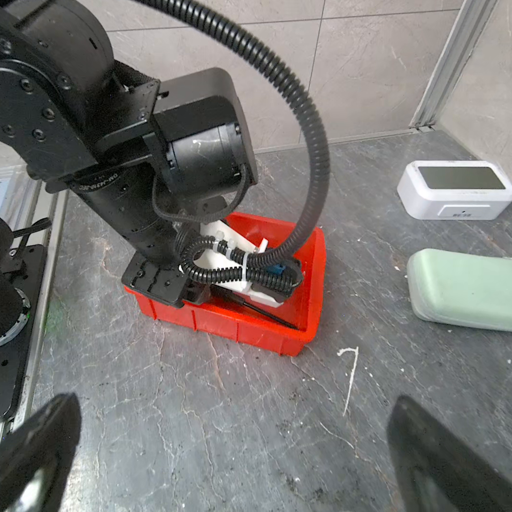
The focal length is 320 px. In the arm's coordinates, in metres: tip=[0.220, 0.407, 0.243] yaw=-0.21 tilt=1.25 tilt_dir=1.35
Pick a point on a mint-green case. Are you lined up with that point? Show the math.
Mint-green case: pixel (475, 291)
Where the gripper would land, going straight down: (220, 508)
Error right in the image: about 0.269 m
Error up in the image: about 0.162 m
Image right, in the arm's axes = (cos(yaw), sin(yaw)) = (cos(-0.21), sin(-0.21)) = (0.978, -0.208)
Image up, in the arm's axes = (-sin(yaw), cos(yaw)) = (0.208, 0.978)
Move = error right * image right + error up * image up = 0.269 * (0.978, -0.208) + 0.162 * (0.208, 0.978) = (0.297, 0.102) m
Target = tip + move = (0.220, 0.407) + (0.297, 0.102) = (0.517, 0.509) m
Length of the move = sqrt(0.297^2 + 0.102^2) = 0.314 m
Lined up (within 0.02 m)? 0.314 >= 0.02, so no
